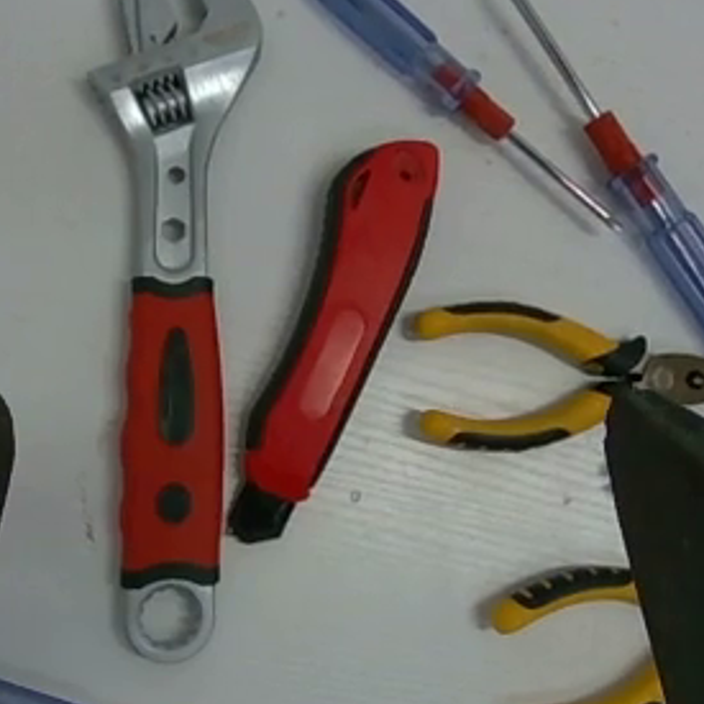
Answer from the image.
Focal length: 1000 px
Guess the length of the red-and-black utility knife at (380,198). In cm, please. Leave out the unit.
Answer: 15.4
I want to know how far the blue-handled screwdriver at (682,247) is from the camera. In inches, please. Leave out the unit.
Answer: 15.9
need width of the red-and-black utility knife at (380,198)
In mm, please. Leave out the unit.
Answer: 30
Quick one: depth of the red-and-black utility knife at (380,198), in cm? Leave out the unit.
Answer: 36.9
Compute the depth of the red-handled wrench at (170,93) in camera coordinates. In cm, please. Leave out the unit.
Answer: 36.4
